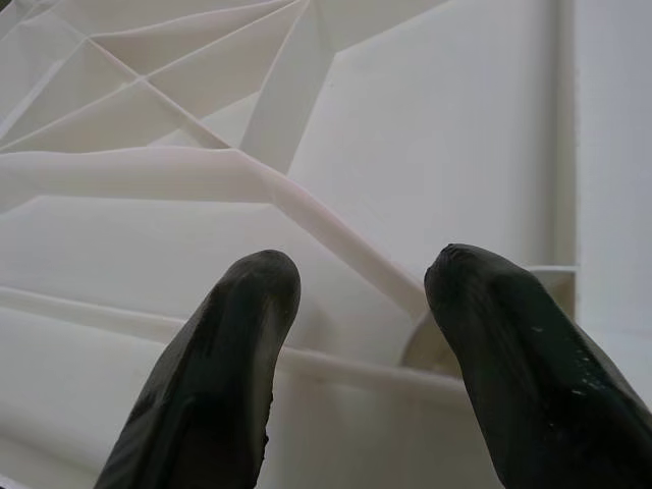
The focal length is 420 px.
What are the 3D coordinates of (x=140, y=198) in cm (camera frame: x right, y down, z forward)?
(-8.6, -2.0, 18.2)

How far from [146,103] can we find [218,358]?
0.575 ft

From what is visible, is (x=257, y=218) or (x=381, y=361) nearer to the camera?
(x=381, y=361)

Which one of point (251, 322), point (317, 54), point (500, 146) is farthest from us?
point (317, 54)

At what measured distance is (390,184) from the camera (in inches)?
5.82

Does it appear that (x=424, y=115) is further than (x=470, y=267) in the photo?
Yes

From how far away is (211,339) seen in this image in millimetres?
65

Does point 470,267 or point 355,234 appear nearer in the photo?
point 470,267

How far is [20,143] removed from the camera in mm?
206

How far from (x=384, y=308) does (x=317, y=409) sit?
0.034 meters

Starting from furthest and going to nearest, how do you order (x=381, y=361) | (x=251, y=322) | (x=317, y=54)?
(x=317, y=54) → (x=381, y=361) → (x=251, y=322)

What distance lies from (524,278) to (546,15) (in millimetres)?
145

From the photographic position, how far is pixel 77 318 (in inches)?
5.91

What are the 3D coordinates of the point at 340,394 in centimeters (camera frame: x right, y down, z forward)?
(0.2, 4.1, 11.1)

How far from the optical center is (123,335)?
0.143m

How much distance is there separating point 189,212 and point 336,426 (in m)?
0.103

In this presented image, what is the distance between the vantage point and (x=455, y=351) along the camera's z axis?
0.304 feet

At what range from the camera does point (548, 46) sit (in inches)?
6.19

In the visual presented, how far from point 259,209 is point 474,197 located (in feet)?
0.254

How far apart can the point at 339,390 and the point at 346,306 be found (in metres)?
0.025

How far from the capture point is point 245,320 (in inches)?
2.74

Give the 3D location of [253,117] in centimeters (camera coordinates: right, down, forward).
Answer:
(-3.1, -5.0, 16.2)

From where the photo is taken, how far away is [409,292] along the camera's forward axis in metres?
0.118
